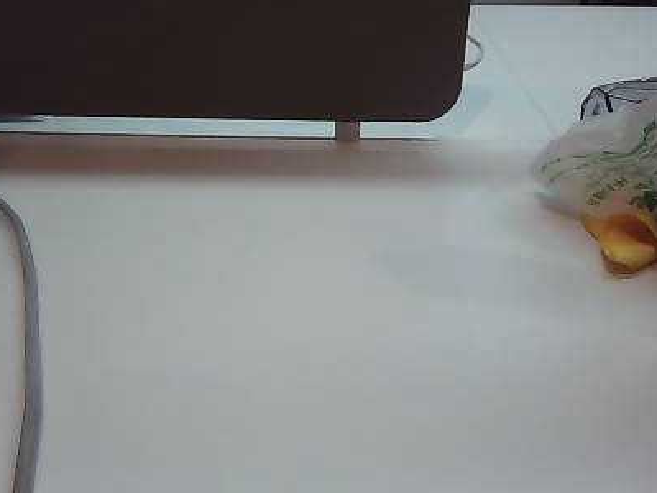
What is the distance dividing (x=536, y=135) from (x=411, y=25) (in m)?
0.18

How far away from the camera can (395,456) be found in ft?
1.09

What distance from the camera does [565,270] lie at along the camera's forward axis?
0.48m

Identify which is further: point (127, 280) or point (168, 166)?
point (168, 166)

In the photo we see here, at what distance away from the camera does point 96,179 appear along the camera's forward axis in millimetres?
632

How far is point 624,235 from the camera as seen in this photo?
488mm

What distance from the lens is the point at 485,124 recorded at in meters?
0.74

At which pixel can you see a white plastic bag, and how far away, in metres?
(634, 170), 0.475 metres

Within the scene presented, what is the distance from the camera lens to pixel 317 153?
0.68m

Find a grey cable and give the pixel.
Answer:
[27,355]

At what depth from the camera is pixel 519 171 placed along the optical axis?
0.63m

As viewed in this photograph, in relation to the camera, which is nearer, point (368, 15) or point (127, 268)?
point (127, 268)

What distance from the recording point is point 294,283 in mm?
470

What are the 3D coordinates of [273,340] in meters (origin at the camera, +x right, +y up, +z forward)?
(-0.031, -0.053, 0.414)

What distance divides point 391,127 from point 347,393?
16.27 inches

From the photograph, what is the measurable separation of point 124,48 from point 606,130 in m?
0.39

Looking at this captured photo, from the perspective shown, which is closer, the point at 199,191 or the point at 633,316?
the point at 633,316

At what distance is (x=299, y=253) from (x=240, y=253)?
0.04 meters

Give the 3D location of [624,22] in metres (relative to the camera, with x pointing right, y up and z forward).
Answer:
(0.449, 0.340, 1.157)
